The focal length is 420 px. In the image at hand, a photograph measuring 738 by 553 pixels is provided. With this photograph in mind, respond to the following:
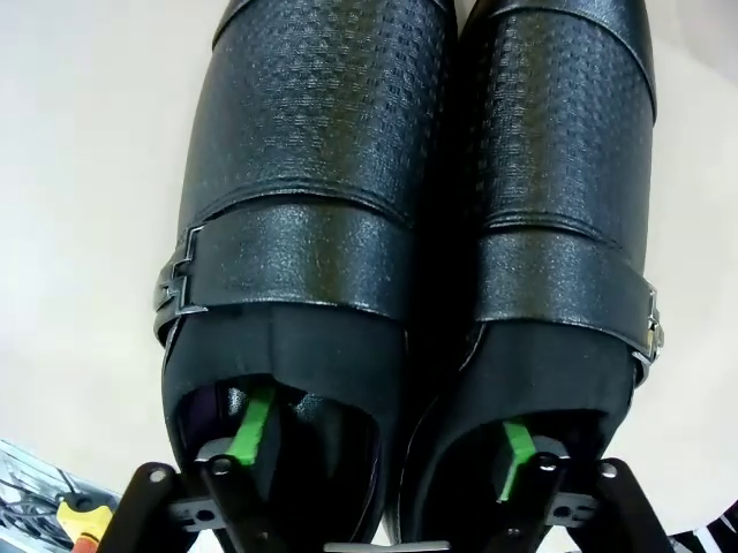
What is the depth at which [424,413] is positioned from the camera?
0.094 meters

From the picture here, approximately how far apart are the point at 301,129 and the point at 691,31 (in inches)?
7.59

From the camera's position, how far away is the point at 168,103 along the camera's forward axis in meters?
0.150

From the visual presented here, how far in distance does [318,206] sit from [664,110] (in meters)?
0.168

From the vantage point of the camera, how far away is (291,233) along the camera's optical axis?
0.281 feet

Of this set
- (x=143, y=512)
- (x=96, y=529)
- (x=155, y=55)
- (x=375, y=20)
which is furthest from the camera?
(x=96, y=529)

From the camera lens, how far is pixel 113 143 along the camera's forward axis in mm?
155

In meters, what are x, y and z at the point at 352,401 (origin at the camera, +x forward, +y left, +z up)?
(0.086, 0.004, -0.025)

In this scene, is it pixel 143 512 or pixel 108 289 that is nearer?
pixel 143 512

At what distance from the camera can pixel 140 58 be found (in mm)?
142

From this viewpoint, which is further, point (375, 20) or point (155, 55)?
point (155, 55)

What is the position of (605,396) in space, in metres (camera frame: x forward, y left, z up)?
(0.084, -0.055, -0.026)

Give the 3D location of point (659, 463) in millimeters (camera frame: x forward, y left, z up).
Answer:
(217, -196, -122)

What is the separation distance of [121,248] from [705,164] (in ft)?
0.931

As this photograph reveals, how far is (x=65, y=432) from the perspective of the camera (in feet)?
0.702

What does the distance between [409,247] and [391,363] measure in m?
0.027

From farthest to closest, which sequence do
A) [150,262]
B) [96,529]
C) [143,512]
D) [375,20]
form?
[96,529]
[150,262]
[375,20]
[143,512]

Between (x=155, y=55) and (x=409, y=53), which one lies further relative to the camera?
(x=155, y=55)

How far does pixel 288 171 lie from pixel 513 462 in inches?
3.42

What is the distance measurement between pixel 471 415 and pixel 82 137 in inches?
7.65

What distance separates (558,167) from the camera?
0.310 feet

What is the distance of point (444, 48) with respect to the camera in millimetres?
106

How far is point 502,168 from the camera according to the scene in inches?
3.84
